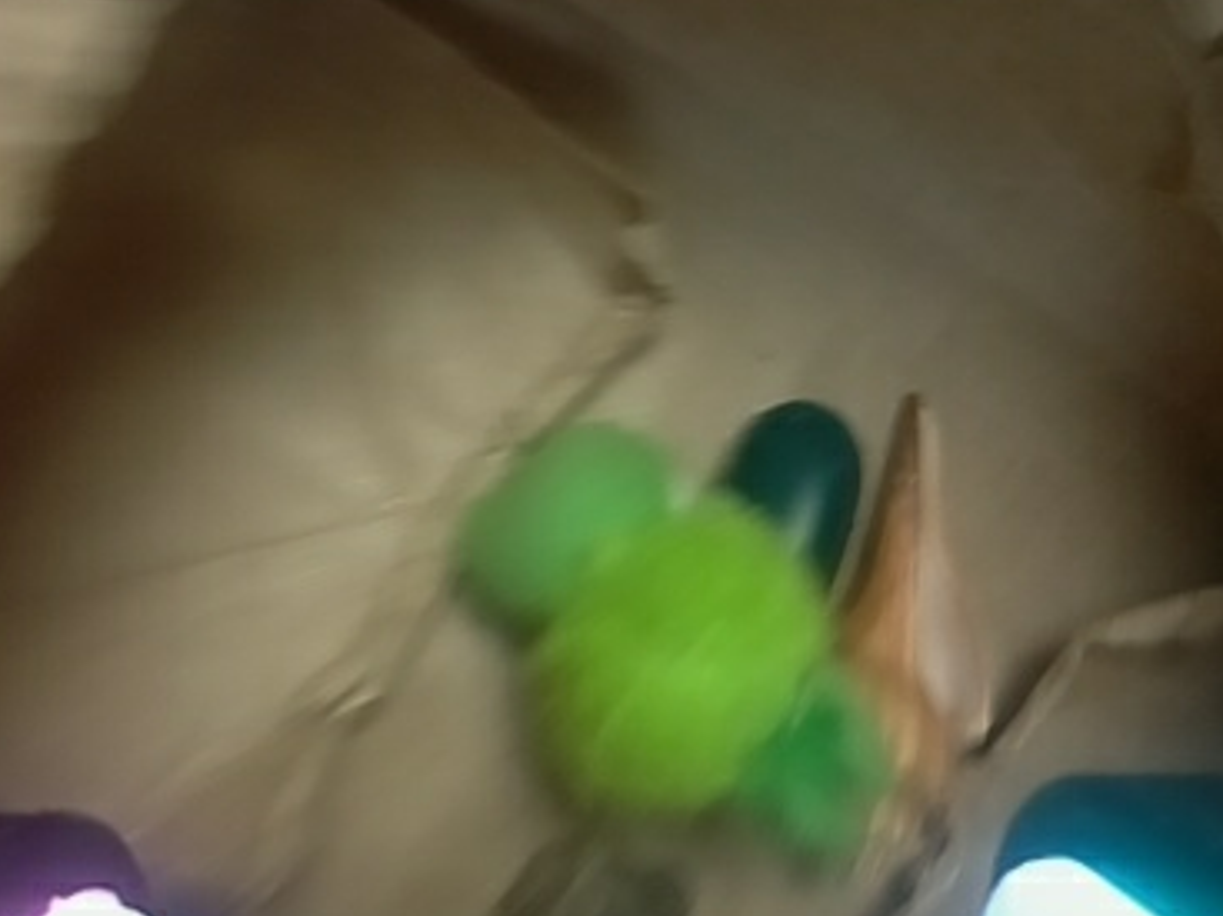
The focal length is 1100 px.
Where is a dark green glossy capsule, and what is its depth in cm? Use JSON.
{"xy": [798, 474], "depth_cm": 18.2}
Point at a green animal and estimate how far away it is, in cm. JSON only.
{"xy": [671, 634], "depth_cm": 14.6}
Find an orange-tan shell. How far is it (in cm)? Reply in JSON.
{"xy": [908, 584], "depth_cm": 18.8}
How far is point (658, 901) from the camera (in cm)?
17.9
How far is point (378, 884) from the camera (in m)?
0.18
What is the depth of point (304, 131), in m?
0.18
